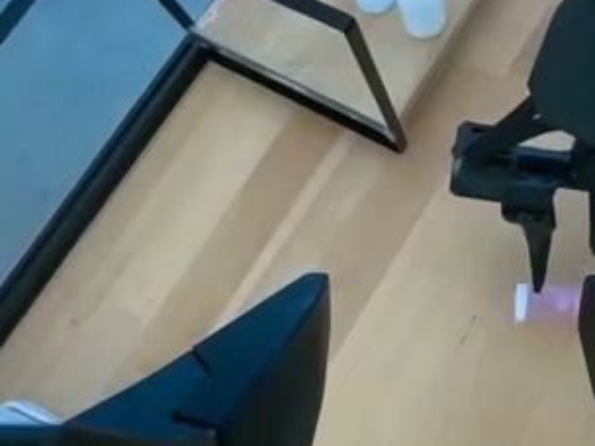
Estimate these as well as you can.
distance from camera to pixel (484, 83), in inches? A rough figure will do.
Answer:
Estimated at 20 inches.
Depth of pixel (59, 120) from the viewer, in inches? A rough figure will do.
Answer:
That's 68 inches.
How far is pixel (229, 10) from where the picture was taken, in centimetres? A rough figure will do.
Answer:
About 53 centimetres.
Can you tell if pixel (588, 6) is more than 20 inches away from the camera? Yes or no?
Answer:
no
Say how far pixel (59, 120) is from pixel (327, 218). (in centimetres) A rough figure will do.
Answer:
Around 140 centimetres.
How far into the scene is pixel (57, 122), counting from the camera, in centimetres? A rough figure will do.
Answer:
That's 172 centimetres.
